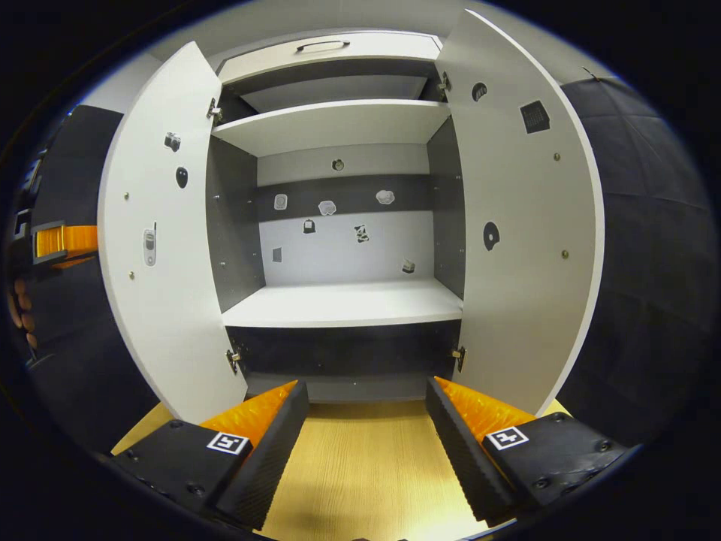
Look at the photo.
Input: Find the open grey shoe cabinet. Give the pixel, then the depth in m.
Output: (339, 225), 0.624 m
Input: How far does the spot at (454, 406) lie from the point of view of this shot? Use m.
Output: approx. 0.101 m
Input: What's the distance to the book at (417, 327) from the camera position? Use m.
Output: I don't see the book anywhere in the frame.
